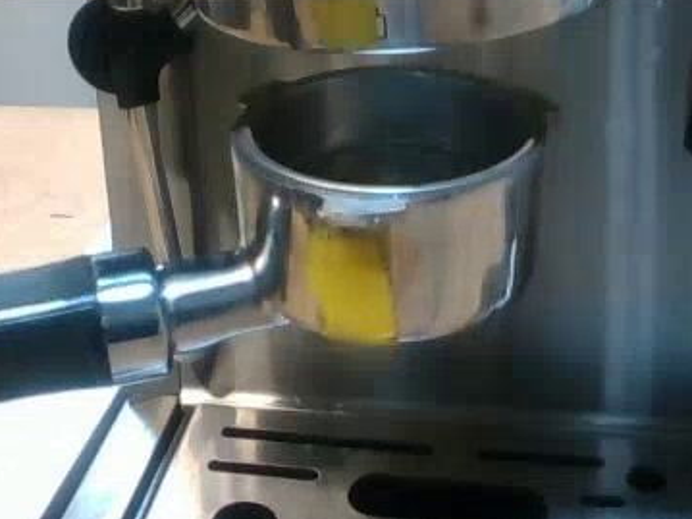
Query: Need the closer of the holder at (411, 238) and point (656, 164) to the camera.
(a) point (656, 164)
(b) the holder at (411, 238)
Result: b
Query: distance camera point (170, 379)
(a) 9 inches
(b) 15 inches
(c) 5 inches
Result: b
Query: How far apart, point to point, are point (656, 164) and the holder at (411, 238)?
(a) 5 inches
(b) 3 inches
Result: a
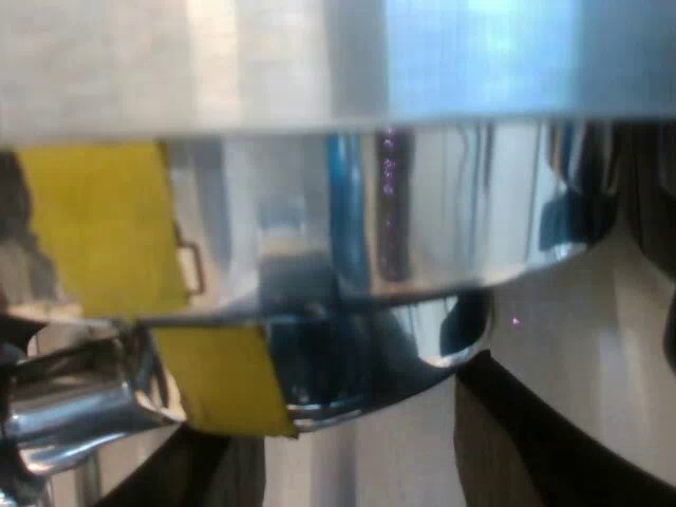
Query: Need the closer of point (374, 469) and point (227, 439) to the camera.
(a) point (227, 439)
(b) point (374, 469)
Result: a
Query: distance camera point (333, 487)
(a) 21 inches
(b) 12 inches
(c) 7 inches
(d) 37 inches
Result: c
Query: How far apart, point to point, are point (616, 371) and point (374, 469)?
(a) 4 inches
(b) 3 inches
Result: b
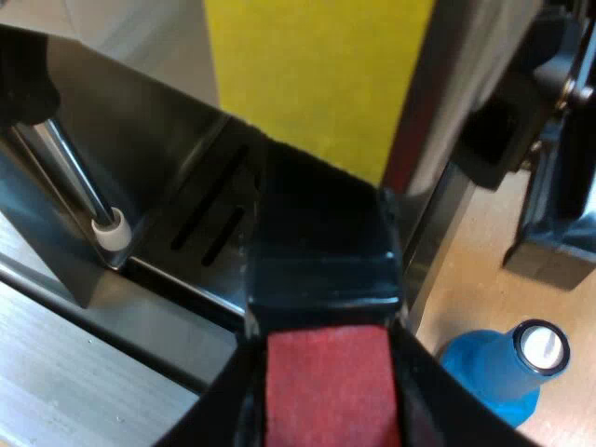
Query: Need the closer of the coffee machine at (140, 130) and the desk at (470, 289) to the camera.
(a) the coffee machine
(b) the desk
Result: a
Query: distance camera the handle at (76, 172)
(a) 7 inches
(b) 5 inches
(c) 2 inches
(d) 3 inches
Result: a
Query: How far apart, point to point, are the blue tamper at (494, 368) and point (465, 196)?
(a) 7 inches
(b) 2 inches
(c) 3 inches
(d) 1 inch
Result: c
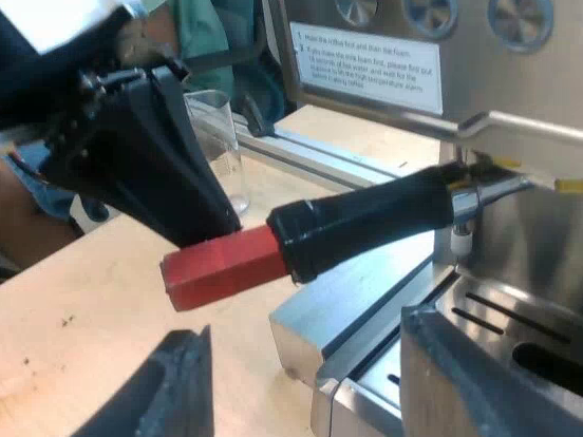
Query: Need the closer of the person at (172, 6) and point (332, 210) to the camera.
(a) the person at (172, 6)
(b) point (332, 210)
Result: b
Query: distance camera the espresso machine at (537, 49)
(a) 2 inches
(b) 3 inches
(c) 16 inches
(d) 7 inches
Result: d
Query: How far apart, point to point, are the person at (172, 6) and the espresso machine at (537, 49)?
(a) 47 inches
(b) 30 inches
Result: a
